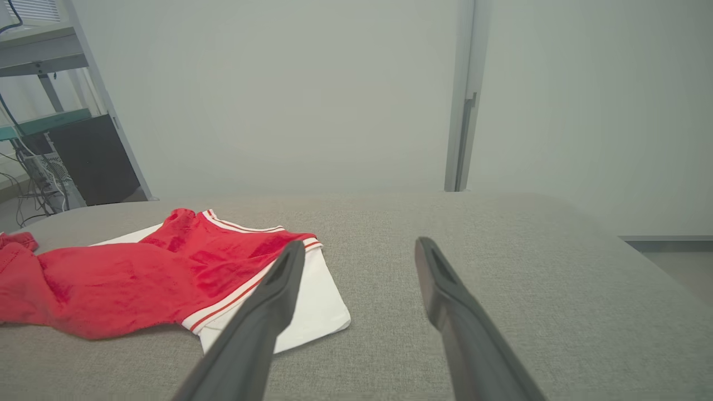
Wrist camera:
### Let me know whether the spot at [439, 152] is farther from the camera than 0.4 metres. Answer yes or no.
Yes.

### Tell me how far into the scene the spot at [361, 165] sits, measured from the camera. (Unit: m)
0.792

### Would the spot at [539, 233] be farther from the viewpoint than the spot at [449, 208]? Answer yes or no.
No.

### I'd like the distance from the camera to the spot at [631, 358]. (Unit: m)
0.207

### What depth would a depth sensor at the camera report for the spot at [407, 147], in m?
0.758

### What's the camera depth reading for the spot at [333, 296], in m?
0.268

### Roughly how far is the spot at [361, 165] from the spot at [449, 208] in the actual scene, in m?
0.412

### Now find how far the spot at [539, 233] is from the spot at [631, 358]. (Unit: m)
0.183

